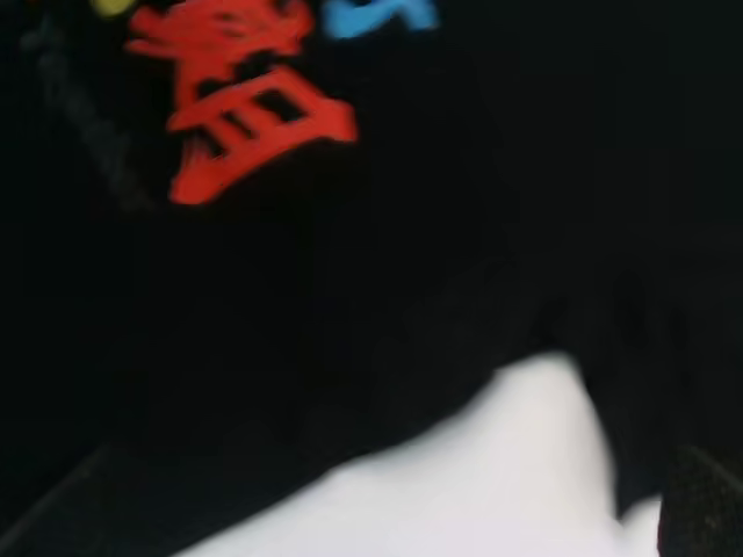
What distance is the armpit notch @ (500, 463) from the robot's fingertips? Roughly 7.5 inches
